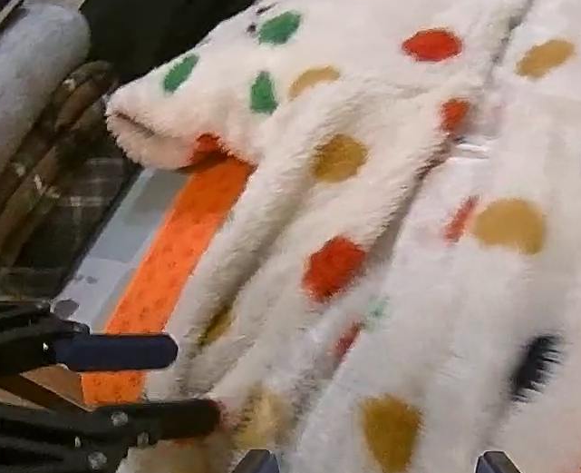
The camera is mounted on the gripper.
Where along the depth axis is the point at x=239, y=129, counting from the camera? A rough figure will do. Write numbers in words. Answer: Four hundred sixty-four millimetres.
What's the range from the camera to the point at x=8, y=272? A rough figure will do. Write numbers in words. Answer: Five hundred fifty-six millimetres.
Could you estimate how far the point at x=507, y=103 is from the camera? A rough figure will do. Write numbers in words. Answer: Three hundred eighty-nine millimetres.
Report the depth value at the point at x=161, y=340. A rough figure will do. Write numbers in words. Answer: Three hundred thirty millimetres.
Depth reading at the point at x=4, y=146? A rough figure will do. Write numbers in words. Answer: Five hundred forty-two millimetres.
distance camera the point at x=232, y=267
A rough figure will do. Write numbers in words. Answer: Three hundred ninety-eight millimetres.
How far is it from the point at x=239, y=129 over to the point at x=4, y=146? A rough figure will do. Write numbers in words. Answer: Two hundred twenty-four millimetres.
